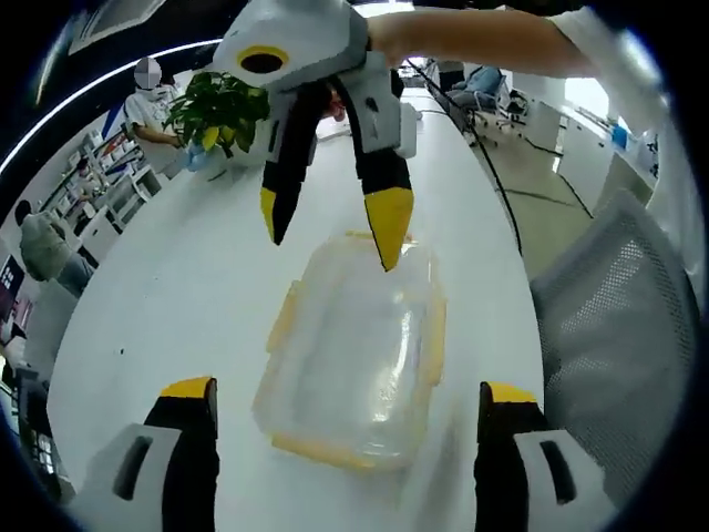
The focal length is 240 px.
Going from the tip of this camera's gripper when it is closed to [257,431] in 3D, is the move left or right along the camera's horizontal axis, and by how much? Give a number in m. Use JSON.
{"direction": "left", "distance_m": 0.088}

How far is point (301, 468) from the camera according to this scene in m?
0.15

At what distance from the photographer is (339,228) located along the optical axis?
0.33m

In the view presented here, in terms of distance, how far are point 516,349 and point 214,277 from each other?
405mm

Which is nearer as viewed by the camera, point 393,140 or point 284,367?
point 393,140

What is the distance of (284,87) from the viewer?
12.1cm

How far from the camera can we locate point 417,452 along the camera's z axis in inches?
5.87

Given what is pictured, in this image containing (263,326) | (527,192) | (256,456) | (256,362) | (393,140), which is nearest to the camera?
(393,140)

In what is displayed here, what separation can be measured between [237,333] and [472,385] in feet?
0.84

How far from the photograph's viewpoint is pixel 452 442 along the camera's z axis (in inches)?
5.83

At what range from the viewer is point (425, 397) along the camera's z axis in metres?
0.18

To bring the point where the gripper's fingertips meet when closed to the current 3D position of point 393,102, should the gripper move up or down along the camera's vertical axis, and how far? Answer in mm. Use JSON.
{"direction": "up", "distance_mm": 138}

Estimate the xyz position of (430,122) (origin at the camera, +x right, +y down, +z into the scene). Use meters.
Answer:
(0.261, -0.501, 0.628)

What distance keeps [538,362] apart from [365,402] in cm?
18.3

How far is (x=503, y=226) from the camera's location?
29.2 centimetres

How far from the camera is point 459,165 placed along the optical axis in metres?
0.42

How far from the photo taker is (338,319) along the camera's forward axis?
0.797ft

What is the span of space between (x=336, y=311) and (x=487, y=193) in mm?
331

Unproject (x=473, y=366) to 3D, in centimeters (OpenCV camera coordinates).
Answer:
(11.5, 8.7, 18.8)

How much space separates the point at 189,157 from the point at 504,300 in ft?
2.71

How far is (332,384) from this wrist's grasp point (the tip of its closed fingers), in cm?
9.3

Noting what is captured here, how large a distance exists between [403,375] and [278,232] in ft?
0.56

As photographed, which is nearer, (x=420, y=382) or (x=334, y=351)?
(x=420, y=382)

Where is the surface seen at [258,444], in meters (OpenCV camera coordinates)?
(-0.088, 0.162, 0.165)

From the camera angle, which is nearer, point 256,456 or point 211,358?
point 256,456

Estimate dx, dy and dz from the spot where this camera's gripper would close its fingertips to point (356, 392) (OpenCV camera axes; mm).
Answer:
(7, 57, 68)

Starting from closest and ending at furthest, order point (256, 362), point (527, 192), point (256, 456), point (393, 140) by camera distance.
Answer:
point (393, 140), point (256, 456), point (256, 362), point (527, 192)
